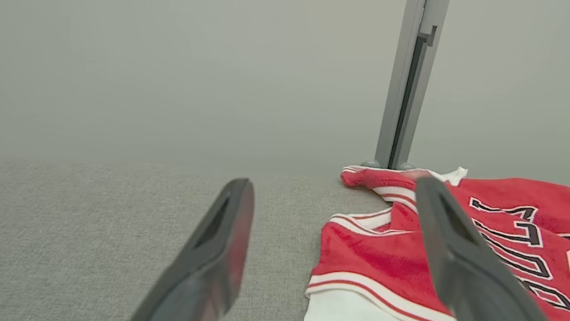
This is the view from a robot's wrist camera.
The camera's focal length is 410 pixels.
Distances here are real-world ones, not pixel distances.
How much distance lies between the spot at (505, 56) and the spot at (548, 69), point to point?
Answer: 88 mm.
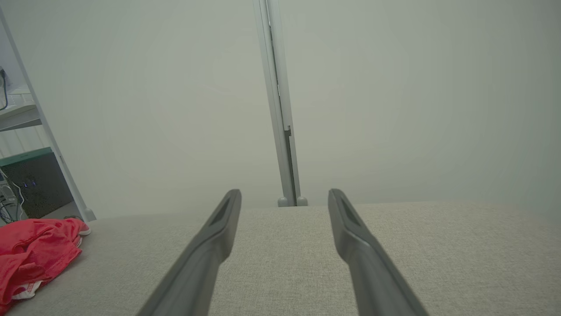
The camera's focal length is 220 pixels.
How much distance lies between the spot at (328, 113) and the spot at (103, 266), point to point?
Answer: 645 mm.
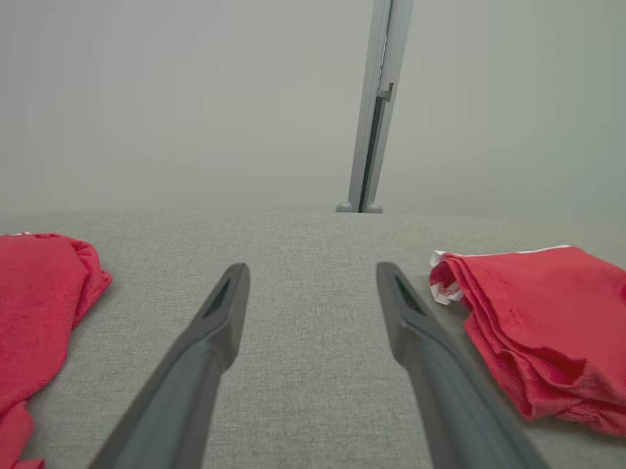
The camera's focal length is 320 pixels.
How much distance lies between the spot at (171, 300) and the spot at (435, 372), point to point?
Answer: 234 mm.
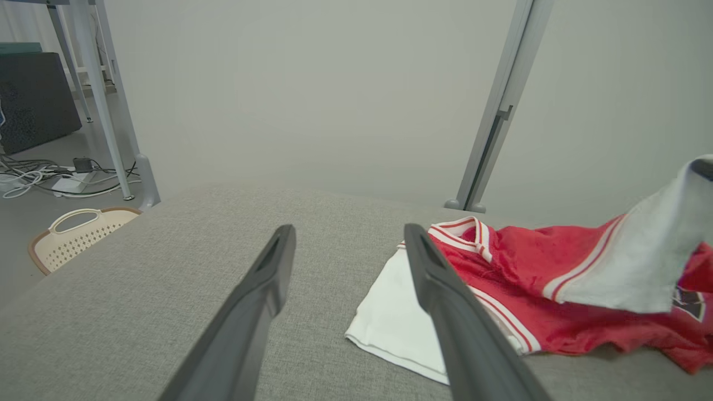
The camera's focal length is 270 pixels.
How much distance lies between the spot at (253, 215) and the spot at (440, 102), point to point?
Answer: 509 mm.
